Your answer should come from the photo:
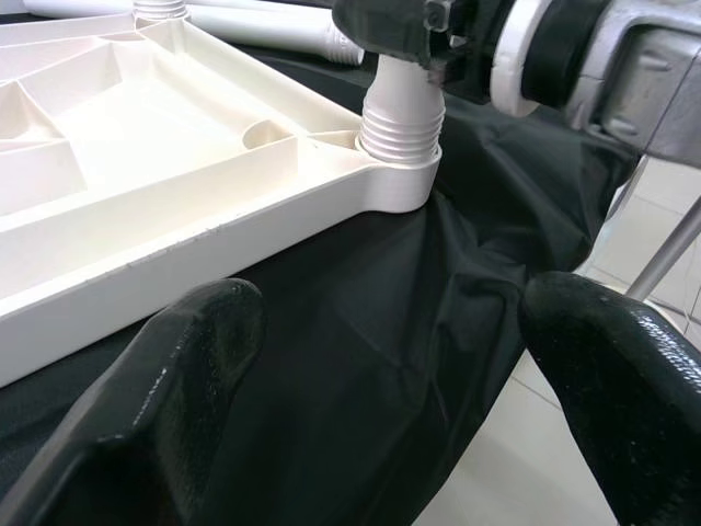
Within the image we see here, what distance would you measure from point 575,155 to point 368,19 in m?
0.20

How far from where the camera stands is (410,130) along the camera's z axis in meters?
0.22

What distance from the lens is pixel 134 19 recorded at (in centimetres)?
32.9

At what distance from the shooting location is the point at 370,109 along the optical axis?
0.23 metres

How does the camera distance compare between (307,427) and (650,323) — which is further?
(307,427)

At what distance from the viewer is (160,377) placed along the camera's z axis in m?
0.06

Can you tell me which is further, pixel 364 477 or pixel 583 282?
pixel 364 477

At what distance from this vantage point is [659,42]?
139 millimetres

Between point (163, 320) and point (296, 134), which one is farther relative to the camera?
point (296, 134)

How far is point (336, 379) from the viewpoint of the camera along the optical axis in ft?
0.55

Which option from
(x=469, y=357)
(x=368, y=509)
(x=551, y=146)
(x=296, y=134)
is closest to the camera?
(x=368, y=509)

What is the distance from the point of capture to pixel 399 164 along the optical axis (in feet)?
0.74

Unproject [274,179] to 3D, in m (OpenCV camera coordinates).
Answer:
(-0.045, -0.046, 0.238)

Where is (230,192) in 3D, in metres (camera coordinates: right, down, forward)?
(-0.064, -0.036, 0.223)

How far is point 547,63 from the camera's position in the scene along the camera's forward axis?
0.504 feet

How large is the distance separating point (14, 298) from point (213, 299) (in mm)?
99

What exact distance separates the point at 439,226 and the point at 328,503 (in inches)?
5.97

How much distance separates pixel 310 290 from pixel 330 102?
120mm

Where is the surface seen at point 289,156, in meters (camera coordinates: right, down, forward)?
(-0.037, -0.058, 0.238)

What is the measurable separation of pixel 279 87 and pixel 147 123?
0.08 metres

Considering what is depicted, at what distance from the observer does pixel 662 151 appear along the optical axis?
0.499 ft

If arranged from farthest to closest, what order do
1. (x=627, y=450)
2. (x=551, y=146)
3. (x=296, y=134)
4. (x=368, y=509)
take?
(x=551, y=146) → (x=296, y=134) → (x=368, y=509) → (x=627, y=450)

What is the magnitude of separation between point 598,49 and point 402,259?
0.12 m
